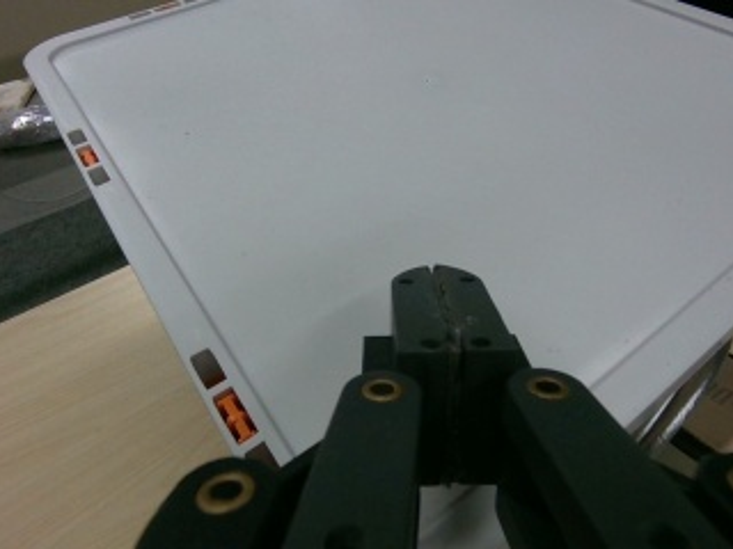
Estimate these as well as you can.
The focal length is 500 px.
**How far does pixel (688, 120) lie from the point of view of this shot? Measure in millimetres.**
154 mm

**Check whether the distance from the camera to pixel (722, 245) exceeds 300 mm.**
no

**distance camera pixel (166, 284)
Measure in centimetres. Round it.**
12 cm

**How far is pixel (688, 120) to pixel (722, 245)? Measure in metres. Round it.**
0.06 m

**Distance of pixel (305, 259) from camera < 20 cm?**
yes

